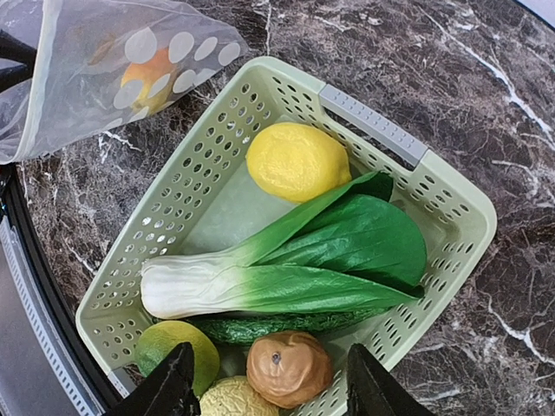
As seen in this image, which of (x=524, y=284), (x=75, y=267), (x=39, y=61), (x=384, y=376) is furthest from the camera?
(x=75, y=267)

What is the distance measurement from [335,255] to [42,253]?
0.452m

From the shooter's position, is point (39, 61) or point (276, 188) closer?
point (39, 61)

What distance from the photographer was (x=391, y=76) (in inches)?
10.10

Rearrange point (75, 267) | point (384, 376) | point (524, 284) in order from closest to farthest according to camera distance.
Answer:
point (384, 376) → point (524, 284) → point (75, 267)

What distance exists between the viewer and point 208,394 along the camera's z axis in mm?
204

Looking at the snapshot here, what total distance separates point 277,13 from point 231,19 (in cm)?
6.3

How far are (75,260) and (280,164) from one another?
322 mm

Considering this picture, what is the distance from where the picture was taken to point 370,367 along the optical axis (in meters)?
0.075

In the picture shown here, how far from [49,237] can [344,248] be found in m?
0.433

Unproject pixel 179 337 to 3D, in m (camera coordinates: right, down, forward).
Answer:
(-0.071, 0.101, 0.212)

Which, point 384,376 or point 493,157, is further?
point 493,157

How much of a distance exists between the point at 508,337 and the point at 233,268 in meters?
0.253

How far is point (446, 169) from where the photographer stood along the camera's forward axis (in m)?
0.157

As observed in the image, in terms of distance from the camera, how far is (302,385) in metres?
0.171

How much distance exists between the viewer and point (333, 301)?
186mm

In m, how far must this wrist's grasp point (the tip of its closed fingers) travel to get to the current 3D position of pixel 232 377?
0.163

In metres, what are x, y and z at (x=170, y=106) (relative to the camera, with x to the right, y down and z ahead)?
(-0.119, -0.123, 0.330)

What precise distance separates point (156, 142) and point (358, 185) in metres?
0.243

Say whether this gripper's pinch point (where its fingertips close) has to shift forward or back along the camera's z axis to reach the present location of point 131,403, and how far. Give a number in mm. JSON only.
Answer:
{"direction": "back", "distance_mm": 38}

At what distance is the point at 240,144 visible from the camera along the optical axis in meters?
0.263

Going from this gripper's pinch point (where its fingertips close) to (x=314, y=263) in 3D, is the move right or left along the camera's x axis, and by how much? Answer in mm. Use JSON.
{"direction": "right", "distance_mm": 28}

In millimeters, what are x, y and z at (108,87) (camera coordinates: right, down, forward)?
(-126, -95, 196)

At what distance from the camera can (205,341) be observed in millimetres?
226

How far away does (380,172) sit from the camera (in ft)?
0.654

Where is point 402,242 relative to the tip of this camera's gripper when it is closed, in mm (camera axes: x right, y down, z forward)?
(82, -31, 77)

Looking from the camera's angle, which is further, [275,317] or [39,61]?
[275,317]
